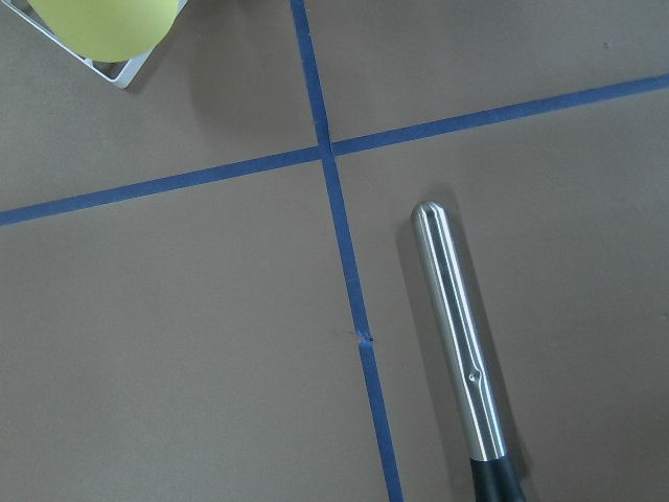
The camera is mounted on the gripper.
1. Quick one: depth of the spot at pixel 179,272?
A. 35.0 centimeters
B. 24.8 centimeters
A
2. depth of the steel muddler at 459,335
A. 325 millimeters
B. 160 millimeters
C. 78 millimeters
A
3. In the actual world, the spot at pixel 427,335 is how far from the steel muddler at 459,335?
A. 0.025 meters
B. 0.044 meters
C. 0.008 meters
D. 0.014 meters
A
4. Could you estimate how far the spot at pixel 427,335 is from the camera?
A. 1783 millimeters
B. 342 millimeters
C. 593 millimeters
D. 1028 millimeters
B
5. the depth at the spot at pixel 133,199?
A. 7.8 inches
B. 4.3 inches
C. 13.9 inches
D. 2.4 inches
C
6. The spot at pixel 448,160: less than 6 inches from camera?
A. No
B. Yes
A
